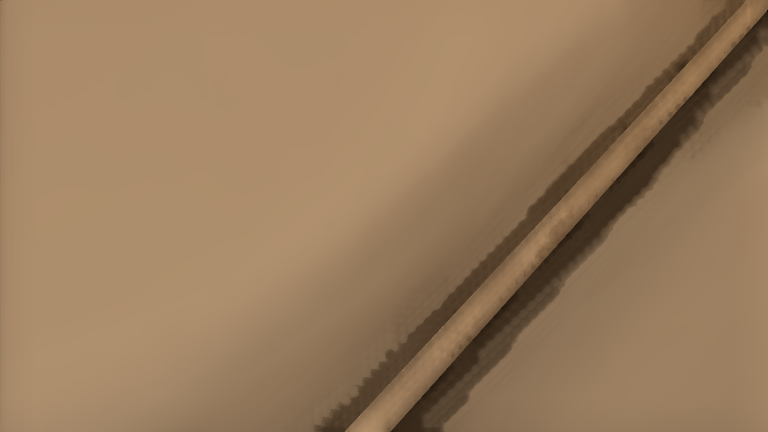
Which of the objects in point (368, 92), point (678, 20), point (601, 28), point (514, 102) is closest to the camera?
point (368, 92)

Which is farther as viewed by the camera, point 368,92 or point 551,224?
point 551,224

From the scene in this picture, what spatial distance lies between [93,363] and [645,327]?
156 millimetres

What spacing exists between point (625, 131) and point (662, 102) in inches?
9.38

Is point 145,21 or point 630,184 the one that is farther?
point 630,184

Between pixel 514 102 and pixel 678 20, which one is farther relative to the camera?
pixel 678 20

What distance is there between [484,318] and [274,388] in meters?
1.191

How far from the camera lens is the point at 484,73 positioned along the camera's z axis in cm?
16.2

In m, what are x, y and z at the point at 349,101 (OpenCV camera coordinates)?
(-0.009, -0.032, 0.107)

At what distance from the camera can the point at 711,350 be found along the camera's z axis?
8.0 centimetres

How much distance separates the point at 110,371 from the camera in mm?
109

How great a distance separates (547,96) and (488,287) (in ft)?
3.923

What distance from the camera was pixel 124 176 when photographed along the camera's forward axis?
0.072 metres

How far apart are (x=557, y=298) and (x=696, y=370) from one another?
27.1cm

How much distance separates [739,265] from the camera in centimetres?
9.8

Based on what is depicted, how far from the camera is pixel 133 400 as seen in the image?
13.0 centimetres

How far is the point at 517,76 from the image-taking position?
0.639ft

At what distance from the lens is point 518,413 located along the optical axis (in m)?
0.164

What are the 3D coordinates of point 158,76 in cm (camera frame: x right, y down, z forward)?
(-3.7, -2.3, 6.5)

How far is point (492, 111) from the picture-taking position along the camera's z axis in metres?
0.202

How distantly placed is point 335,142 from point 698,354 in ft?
0.333

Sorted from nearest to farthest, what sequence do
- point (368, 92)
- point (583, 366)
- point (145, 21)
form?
point (145, 21), point (368, 92), point (583, 366)

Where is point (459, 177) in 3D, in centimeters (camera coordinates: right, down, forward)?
(4.6, -2.4, 24.0)
